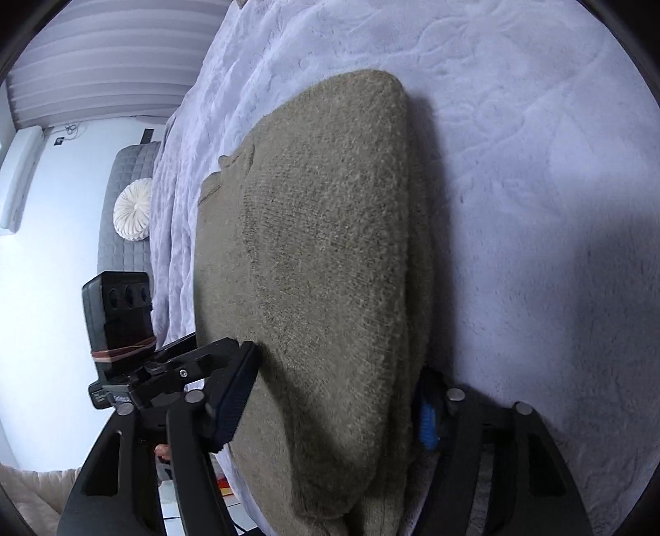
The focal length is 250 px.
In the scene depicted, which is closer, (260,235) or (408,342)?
(408,342)

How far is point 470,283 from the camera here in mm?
63

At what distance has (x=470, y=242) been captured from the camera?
0.06 meters

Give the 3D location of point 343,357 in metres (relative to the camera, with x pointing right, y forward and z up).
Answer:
(0.006, 0.074, -0.023)

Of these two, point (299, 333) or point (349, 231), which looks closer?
point (349, 231)

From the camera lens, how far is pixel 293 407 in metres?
0.10

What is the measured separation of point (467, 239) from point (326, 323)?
0.161 ft

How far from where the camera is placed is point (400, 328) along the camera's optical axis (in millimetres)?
65

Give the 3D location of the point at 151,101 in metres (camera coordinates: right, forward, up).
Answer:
(-1.364, 1.276, 1.413)

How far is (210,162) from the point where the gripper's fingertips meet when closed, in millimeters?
316

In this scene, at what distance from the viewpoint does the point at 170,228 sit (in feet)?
2.90

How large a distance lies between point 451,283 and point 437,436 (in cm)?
4.5

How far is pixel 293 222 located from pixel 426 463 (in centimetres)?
10.6

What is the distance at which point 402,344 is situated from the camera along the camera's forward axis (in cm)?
6.7

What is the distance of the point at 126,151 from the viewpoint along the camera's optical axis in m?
1.25

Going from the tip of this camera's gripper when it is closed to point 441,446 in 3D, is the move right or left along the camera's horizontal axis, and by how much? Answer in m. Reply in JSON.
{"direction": "right", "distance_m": 0.032}

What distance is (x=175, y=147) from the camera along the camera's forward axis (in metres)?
0.96

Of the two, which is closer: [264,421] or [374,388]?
[374,388]

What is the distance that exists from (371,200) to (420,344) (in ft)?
0.14

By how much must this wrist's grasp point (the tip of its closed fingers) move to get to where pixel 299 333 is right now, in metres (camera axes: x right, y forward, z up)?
(-0.010, -0.038, 0.017)

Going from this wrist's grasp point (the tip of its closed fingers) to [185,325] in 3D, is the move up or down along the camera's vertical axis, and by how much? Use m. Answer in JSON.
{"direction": "down", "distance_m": 0.091}

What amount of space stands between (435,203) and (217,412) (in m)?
0.09

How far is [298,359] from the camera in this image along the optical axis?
9.2 cm

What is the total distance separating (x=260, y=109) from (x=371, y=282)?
168mm

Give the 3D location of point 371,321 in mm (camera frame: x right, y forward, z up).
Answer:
(12, 66, -11)
